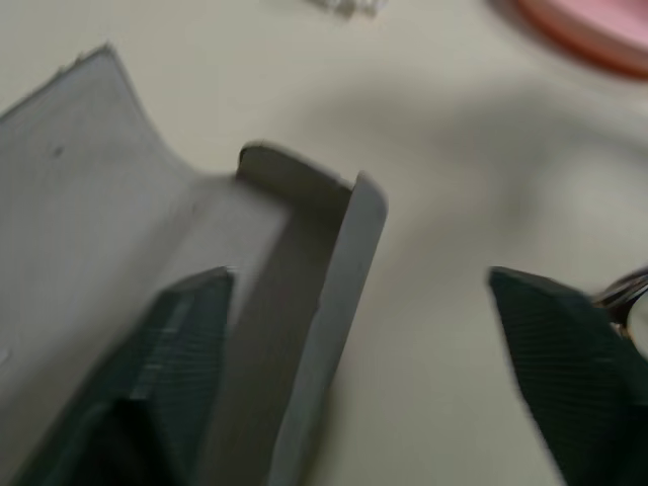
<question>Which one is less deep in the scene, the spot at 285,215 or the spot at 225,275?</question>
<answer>spot at 225,275</answer>
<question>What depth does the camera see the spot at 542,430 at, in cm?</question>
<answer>7.7</answer>
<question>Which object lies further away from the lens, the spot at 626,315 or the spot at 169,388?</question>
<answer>spot at 626,315</answer>
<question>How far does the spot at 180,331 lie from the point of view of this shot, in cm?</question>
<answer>6.8</answer>
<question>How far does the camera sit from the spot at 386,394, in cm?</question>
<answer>11.3</answer>
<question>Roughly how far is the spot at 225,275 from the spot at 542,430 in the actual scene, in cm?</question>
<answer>7.3</answer>
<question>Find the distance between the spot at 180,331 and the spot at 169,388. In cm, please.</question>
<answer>0.9</answer>
